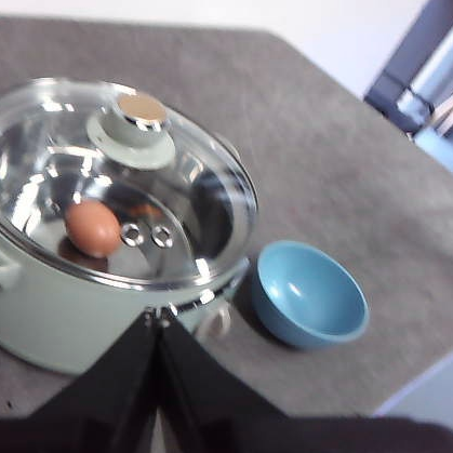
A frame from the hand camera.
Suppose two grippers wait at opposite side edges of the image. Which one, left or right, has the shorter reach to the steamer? left
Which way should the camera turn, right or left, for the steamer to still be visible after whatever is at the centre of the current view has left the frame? left
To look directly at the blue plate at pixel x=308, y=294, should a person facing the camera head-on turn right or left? left
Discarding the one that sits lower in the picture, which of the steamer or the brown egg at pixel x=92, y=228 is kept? the brown egg
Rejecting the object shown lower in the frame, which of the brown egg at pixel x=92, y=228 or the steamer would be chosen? the brown egg
